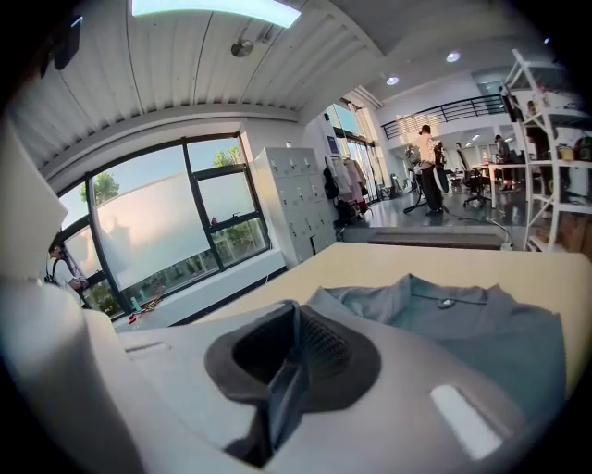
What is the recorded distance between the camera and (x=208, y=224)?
1.853 metres

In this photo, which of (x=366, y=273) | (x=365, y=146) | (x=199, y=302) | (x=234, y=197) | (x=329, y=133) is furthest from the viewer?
(x=365, y=146)

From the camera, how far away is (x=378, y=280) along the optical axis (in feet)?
1.048

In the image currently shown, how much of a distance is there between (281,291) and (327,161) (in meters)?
2.853

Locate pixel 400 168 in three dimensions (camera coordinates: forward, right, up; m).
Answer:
(5.079, 4.620, 3.039)

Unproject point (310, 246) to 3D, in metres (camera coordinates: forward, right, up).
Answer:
(2.049, 0.191, -0.153)

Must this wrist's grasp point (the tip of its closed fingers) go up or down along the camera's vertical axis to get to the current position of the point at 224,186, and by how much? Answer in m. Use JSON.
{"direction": "up", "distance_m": 0.845}

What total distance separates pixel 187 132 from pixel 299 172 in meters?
1.845

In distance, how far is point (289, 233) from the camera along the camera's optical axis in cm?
185.2

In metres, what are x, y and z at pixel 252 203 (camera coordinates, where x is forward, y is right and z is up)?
(2.286, -0.759, 0.567)

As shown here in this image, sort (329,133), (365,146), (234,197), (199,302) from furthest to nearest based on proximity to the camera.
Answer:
(365,146) → (329,133) → (234,197) → (199,302)

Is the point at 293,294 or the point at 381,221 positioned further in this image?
the point at 381,221

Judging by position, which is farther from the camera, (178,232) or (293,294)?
(178,232)

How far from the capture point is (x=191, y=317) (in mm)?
1442

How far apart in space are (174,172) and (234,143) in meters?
1.116

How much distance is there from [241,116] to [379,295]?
109.25 inches

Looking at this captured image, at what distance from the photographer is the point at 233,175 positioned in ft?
6.775

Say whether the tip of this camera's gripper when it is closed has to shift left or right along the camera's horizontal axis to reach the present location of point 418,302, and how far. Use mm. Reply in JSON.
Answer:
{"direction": "right", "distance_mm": 237}

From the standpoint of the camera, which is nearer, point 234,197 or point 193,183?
point 193,183

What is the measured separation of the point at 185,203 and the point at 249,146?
4.243 feet

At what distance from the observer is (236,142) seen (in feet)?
6.778

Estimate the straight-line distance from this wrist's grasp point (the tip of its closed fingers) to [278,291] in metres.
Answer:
0.337

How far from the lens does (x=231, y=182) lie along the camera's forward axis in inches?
81.16

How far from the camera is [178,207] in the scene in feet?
5.311

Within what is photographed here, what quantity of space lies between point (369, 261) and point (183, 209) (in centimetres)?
228.9

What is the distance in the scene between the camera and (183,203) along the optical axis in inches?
65.02

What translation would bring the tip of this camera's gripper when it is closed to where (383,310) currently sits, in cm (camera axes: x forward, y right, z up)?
(10.5, 16.3, -8.2)
